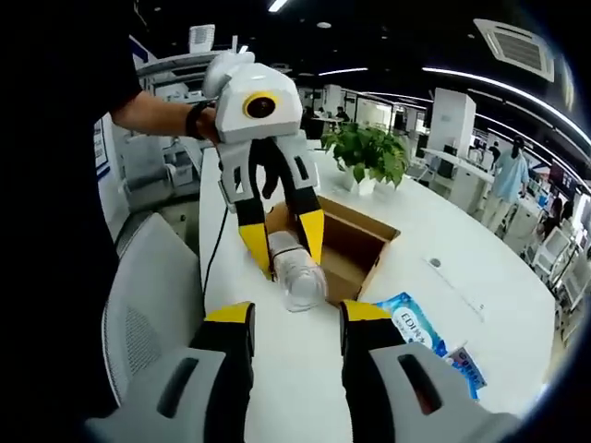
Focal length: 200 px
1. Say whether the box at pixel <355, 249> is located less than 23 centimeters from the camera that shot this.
Nope
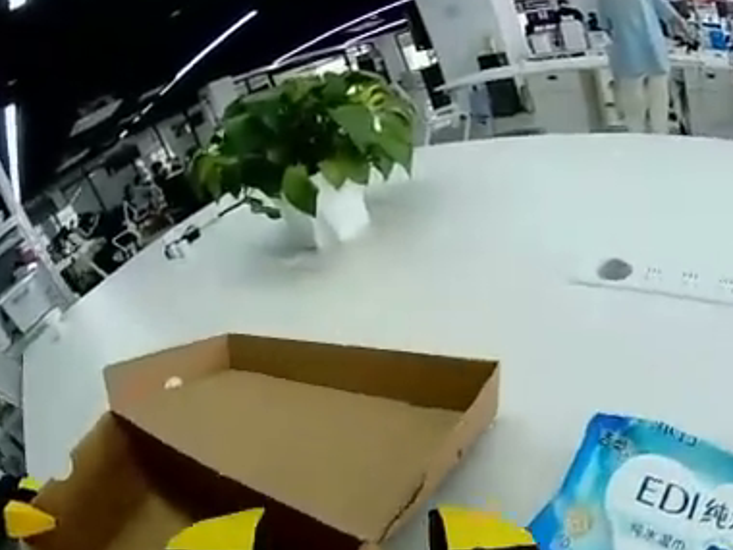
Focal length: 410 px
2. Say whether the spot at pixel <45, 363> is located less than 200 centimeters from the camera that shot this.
Yep
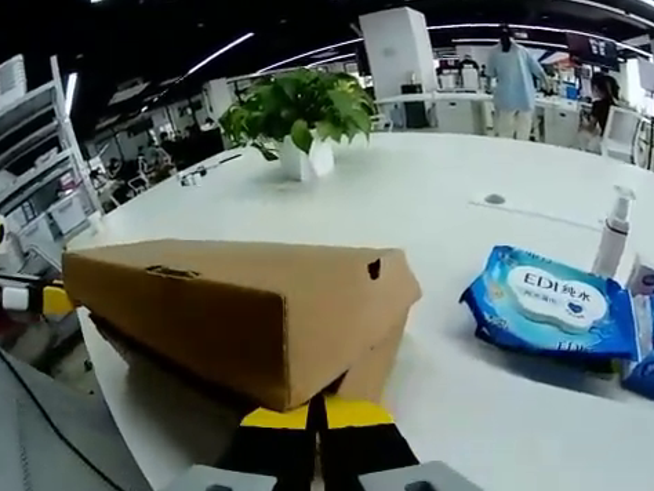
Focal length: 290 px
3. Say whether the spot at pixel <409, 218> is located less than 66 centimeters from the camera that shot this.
Yep
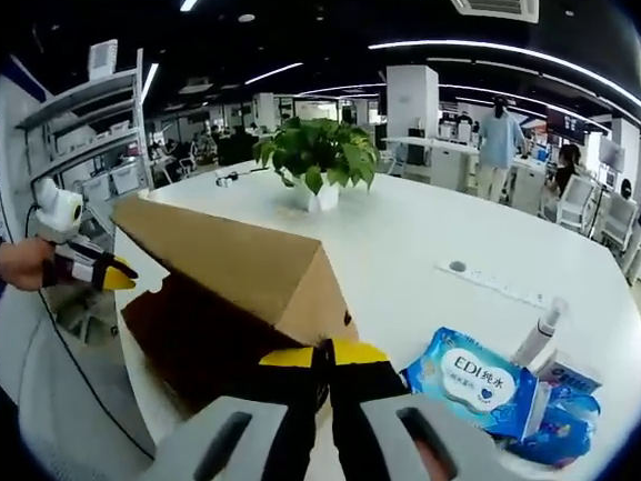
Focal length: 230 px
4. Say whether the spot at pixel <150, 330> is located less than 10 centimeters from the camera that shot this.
Nope
